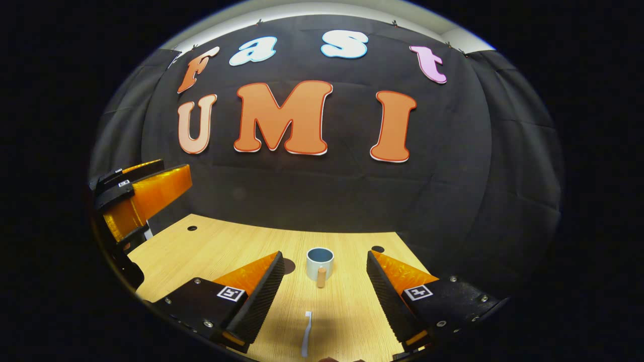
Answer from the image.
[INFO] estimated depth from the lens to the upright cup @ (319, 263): 15.2 in.
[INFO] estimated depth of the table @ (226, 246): 20.2 in.
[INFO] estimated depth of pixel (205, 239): 20.5 in.
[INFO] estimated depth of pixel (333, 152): 22.9 in.
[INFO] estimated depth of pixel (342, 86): 19.4 in.
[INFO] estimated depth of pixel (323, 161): 23.4 in.
